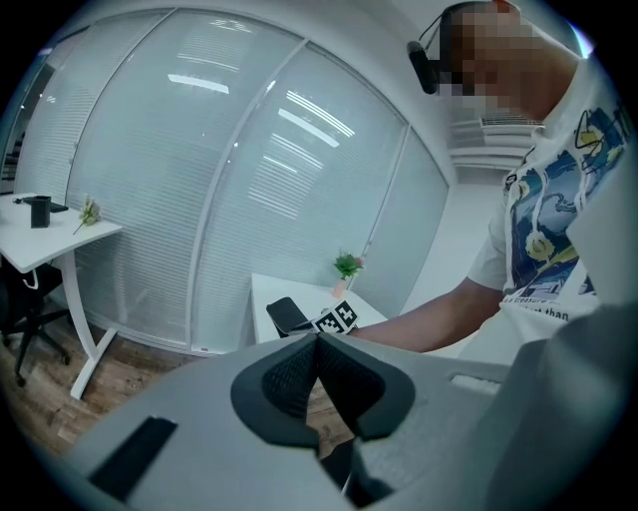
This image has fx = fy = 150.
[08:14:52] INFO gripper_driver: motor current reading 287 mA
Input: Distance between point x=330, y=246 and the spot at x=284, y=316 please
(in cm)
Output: 63.8
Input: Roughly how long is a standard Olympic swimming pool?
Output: 50 metres
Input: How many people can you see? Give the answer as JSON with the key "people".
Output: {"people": 1}
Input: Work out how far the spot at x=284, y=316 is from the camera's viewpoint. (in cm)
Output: 55.0
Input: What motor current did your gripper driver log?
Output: The gripper driver logged a motor current of 287 mA.
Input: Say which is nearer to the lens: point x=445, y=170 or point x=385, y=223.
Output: point x=385, y=223
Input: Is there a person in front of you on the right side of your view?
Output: Yes, there is.
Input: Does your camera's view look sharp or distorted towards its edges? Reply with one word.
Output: Distorted
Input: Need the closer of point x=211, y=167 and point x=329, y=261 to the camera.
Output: point x=211, y=167
